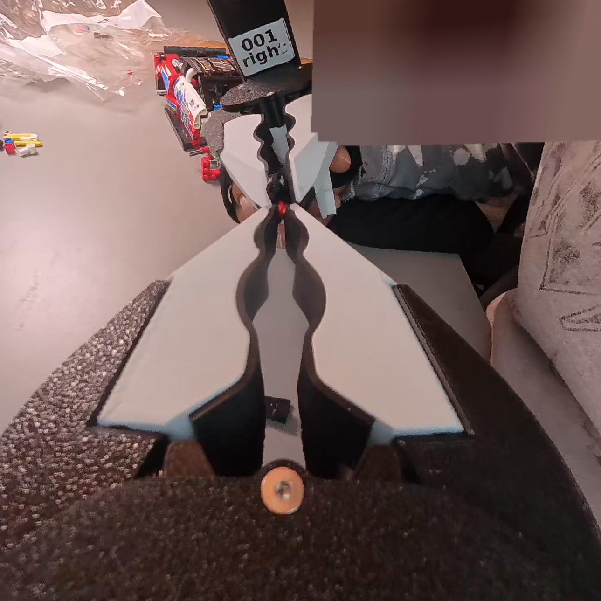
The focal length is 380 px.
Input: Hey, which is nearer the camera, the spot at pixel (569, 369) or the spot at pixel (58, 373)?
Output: spot at pixel (58, 373)
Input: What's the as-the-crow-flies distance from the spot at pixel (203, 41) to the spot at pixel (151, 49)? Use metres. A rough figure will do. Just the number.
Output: 0.08
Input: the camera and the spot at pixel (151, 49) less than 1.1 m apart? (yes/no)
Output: yes
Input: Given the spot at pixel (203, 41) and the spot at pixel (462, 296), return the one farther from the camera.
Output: spot at pixel (203, 41)
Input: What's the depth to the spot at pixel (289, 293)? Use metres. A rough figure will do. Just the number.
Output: 0.30
